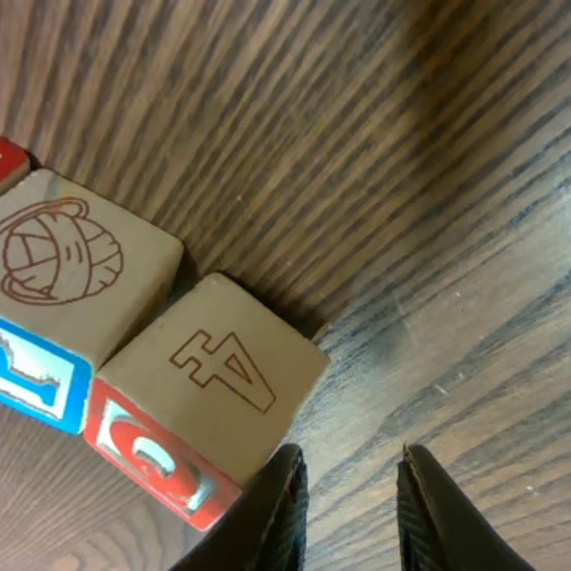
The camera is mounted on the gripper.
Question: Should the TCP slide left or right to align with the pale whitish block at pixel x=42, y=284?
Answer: I'm going with left.

